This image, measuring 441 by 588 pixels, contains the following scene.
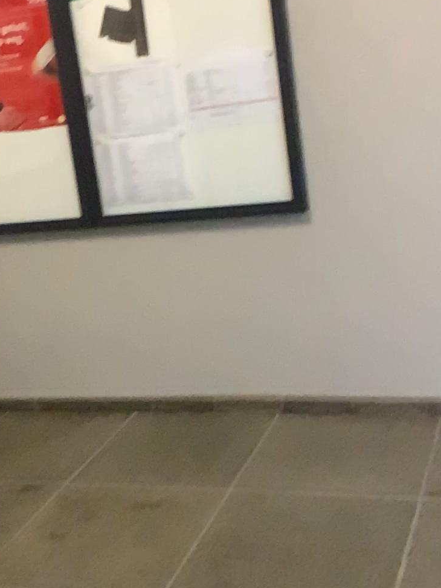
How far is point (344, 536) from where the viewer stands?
10.3 feet

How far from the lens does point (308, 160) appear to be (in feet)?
12.6

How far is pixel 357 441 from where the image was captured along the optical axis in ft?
12.3

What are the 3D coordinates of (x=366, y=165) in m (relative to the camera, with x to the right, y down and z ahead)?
(0.58, -0.51, 3.77)

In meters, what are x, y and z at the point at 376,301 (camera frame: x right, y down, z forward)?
(0.63, 0.03, 3.91)

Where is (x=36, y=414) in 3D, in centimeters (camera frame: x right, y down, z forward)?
(-85, 56, 446)

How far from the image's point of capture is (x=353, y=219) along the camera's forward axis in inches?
151

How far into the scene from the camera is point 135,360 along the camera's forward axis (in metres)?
4.33

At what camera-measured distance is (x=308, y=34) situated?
12.1ft

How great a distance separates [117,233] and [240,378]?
825 mm

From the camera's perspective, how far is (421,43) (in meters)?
3.57

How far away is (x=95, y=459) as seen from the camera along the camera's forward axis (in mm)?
3918

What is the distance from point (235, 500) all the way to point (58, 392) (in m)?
1.37

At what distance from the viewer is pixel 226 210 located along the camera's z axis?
13.1ft
